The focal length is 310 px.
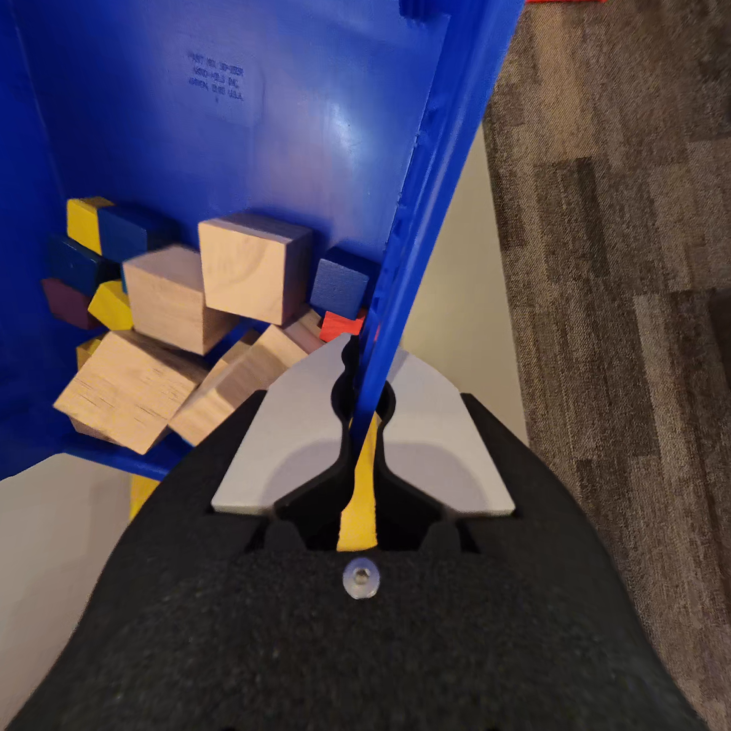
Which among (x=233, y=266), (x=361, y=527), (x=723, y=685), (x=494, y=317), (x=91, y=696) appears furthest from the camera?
(x=723, y=685)

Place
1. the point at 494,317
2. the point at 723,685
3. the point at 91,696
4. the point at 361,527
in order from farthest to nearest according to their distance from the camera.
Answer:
1. the point at 723,685
2. the point at 494,317
3. the point at 361,527
4. the point at 91,696

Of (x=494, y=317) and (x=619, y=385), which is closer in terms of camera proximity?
(x=494, y=317)

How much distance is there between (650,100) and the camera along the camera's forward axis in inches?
41.08

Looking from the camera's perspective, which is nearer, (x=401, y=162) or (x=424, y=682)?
(x=424, y=682)

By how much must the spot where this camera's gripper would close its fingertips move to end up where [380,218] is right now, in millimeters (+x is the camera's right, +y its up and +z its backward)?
(8, 62, -6)

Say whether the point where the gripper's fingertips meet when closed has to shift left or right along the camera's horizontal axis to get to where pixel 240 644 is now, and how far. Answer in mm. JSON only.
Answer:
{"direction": "left", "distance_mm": 16}

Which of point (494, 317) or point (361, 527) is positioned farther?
point (494, 317)

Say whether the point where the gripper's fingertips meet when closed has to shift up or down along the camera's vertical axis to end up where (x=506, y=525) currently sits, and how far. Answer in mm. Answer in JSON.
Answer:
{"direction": "down", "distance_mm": 42}

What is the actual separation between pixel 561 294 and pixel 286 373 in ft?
3.815

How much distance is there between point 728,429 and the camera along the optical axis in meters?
0.938

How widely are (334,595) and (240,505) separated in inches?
1.07

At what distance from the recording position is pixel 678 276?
0.989 metres

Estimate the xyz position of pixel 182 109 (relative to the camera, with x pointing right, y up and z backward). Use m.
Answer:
(-0.084, 0.117, -0.140)

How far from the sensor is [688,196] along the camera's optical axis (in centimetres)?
100.6

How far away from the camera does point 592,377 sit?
986 mm

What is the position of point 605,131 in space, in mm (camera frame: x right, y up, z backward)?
(819, 800, -1048)

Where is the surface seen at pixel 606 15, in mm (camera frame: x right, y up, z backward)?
(849, 1236, -1081)

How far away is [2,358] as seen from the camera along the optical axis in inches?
6.38

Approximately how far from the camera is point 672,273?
0.991 meters

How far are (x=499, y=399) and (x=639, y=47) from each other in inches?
61.58

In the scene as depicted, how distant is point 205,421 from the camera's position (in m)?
0.150

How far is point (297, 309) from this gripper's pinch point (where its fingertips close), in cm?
4.6

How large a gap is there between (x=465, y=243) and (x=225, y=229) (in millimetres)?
309

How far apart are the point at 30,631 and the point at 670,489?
145.0 centimetres

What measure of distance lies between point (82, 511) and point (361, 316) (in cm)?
45.2

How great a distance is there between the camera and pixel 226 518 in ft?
0.201
